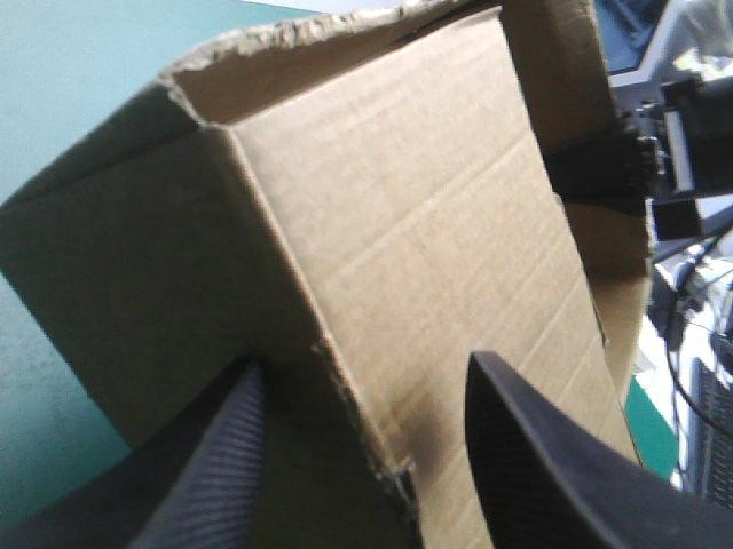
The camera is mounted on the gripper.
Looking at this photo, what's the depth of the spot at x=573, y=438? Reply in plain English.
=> From the viewpoint of this photo, the spot at x=573, y=438 is 0.083 meters away.
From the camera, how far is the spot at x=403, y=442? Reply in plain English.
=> The depth of the spot at x=403, y=442 is 0.117 meters.
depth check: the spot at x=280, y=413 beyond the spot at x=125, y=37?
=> No.
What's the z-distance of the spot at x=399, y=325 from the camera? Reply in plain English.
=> Measured from the camera, the spot at x=399, y=325 is 0.122 meters away.
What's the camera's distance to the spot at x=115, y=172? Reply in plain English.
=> The estimated depth of the spot at x=115, y=172 from the camera is 0.111 meters.
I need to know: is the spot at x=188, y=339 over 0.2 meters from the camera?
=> No.
